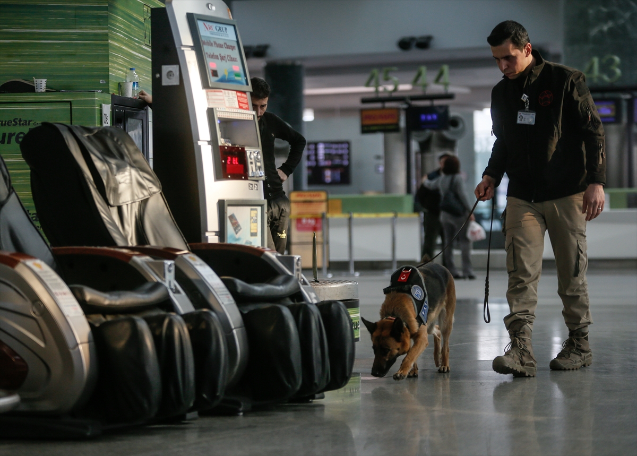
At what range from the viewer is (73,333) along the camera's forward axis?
4859mm

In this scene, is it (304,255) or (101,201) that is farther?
(304,255)

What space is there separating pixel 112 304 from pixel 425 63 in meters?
28.1

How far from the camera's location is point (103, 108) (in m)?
9.71

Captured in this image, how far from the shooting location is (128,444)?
507 centimetres

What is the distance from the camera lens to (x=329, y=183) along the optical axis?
50.8 meters

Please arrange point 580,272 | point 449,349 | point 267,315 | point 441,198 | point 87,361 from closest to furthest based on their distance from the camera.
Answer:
point 87,361
point 267,315
point 580,272
point 449,349
point 441,198

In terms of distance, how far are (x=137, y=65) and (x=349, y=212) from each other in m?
14.4

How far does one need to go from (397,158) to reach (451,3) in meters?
18.7

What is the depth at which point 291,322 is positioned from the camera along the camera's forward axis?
5824mm

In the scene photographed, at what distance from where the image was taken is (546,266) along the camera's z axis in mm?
25250

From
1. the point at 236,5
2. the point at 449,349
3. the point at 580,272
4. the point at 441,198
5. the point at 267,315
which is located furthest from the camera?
the point at 236,5

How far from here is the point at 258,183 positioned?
894cm

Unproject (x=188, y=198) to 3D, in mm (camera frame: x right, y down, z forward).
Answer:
(-665, -152, 8508)

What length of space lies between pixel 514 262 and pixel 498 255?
1772 centimetres

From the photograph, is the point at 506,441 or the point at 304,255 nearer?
the point at 506,441

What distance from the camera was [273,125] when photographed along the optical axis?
10.5 metres

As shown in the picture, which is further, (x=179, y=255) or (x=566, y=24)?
(x=566, y=24)

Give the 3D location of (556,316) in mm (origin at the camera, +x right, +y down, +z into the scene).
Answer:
(1811, 676, 12664)

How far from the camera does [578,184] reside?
786 cm

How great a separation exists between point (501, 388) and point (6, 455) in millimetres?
2761

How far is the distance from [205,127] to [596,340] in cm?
312

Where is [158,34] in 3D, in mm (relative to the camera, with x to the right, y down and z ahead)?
(-824, -998, 8578)
